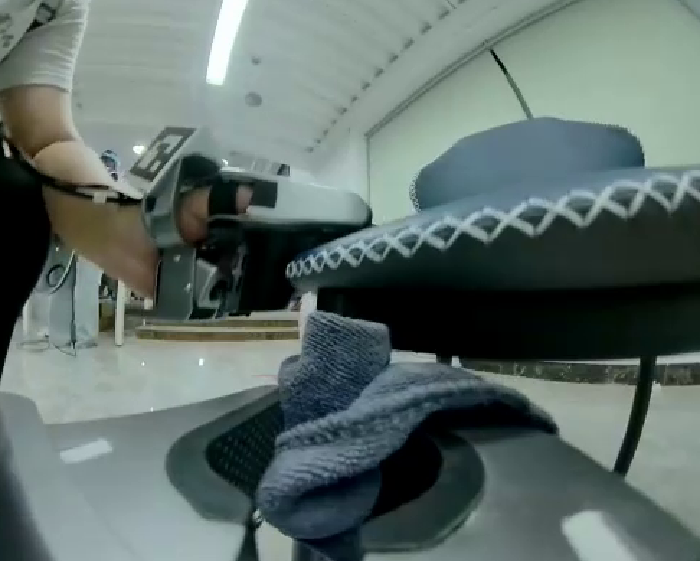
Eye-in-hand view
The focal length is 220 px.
Given 200 centimeters, is point (275,142) nearer the camera than that? Answer in JSON. -> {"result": false}
From the camera, how far is point (228,144), in cm? Answer in JSON. -> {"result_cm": 270}
Point (221,381) and point (228,144): distance, in cm? Answer in JSON. -> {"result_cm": 336}
Tell me the distance from the camera to point (281,146). Report lengths in cm. Answer in JSON. -> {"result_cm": 319}
So how far away from us is point (314,150) in this picture, in cm? Answer in JSON. -> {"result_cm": 338}
How far are point (281,146) and point (275,142) from each other, in cm? Answer in JSON. -> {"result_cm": 12}
Please tell me the depth of point (221,381) as seen from the camera. Report lengths in cm. Answer in JSON. -> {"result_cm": 91}
